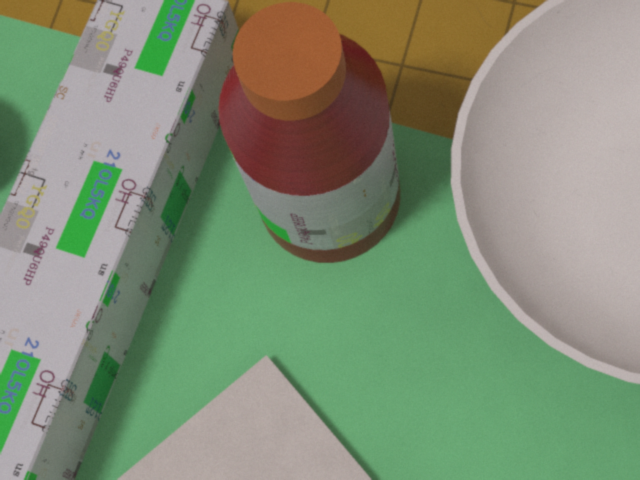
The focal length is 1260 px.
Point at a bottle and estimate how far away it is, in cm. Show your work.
Location: (311, 134)
Opposite edges: (228, 144), (390, 121)
Apparent size = √((390 - 228)² + (144 - 121)²) = 164 px
True size ≈ 4.8 cm
Distance from the camera = focal length · true size / apparent size = 1260 · 4.8 / 164 = 36.9 cm
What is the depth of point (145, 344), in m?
0.44
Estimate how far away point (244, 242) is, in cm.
44.4
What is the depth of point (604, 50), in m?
0.43
